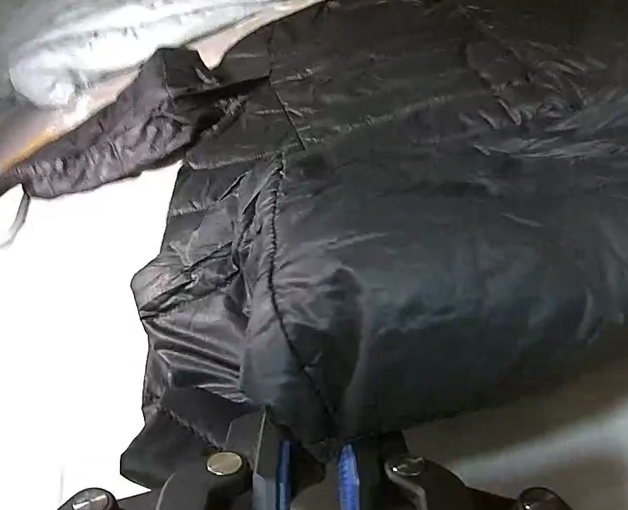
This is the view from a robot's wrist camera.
how far away is the spot at pixel (319, 56) from the camera in this shot
Report lengths in millimetres. Leave out the unit.
371
The spot at pixel (540, 499) and the bed at pixel (41, 362): which of them is farther from the lens?
bed at pixel (41, 362)
What's the as-the-crow-flies distance from the spot at pixel (540, 499) to the spot at pixel (446, 360)? Report lengths in millimetres. Leave out the unit.
46
